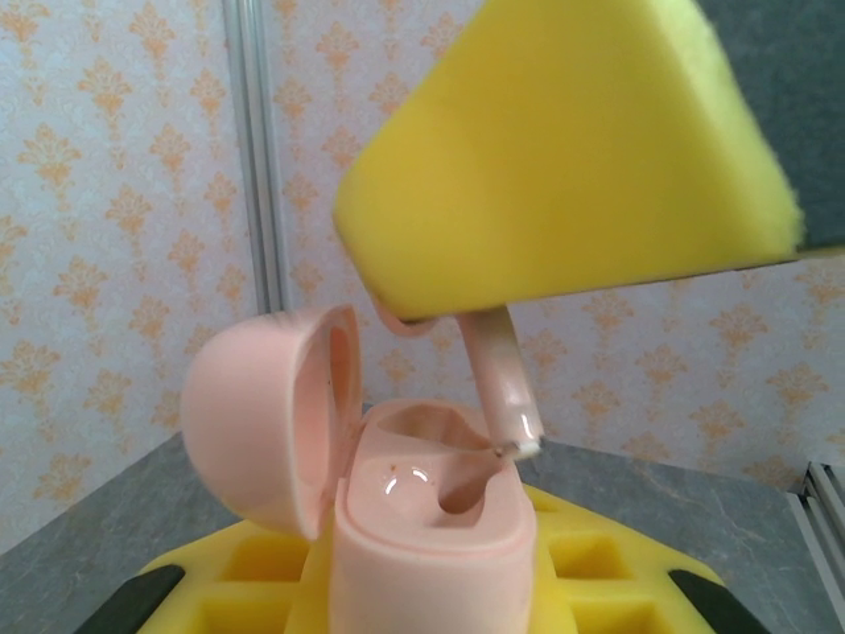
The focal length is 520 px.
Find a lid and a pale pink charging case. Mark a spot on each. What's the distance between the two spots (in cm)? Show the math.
Lid: pixel (271, 395), depth ≈ 5.1 cm
Pale pink charging case: pixel (436, 531), depth ≈ 5.1 cm
Offset in the image plane ≈ 2.1 cm
Depth offset = 5.1 - 5.1 = 0.0 cm
Distance = √(offset in the image plane² + depth offset²) = √(2.1² + 0.0²) = 2.1 cm
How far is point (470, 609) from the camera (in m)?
0.049
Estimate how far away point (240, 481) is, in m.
0.053
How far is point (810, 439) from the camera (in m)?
0.598
